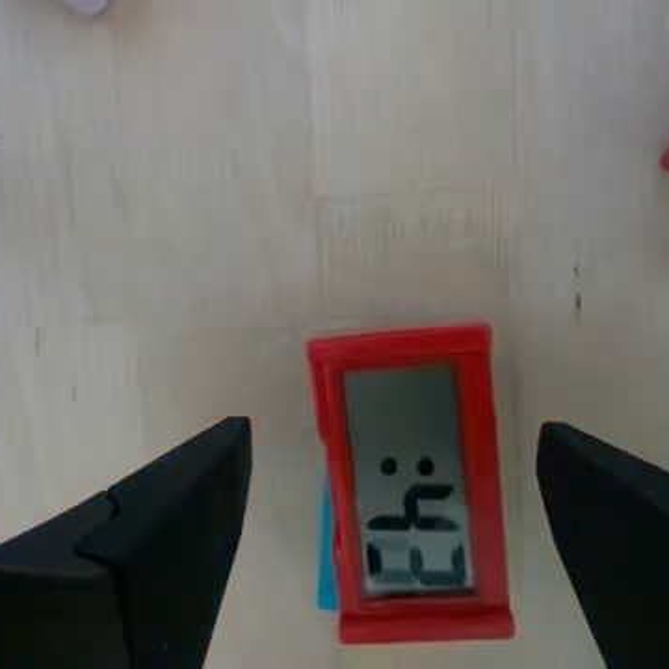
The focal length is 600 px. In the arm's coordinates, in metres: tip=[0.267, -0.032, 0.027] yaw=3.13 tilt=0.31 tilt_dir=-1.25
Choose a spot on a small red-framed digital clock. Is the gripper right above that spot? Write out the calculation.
Small red-framed digital clock: at (409, 480)
Spot straight below the gripper: (392, 436)
Gap right in the image ≈ 0.003 m
Gap up in the image ≈ -0.009 m
Image right, in the arm's axes = (cos(yaw), sin(yaw)) = (cos(3.13), sin(3.13)) = (-1.000, 0.012)
Image up, in the arm's axes = (-sin(yaw), cos(yaw)) = (-0.012, -1.000)
Move = gap right * image right + gap up * image up = 0.003 * (-1.000, 0.012) + (-0.009) * (-0.012, -1.000) = (-0.003, 0.009) m
New position = tip + move = (0.267, -0.032) + (-0.003, 0.009) = (0.264, -0.023) m
Distance to move = sqrt((-0.003)^2 + 0.009^2) = 0.009 m
Lined up (within 0.02 m)? 0.009 < 0.02, so yes
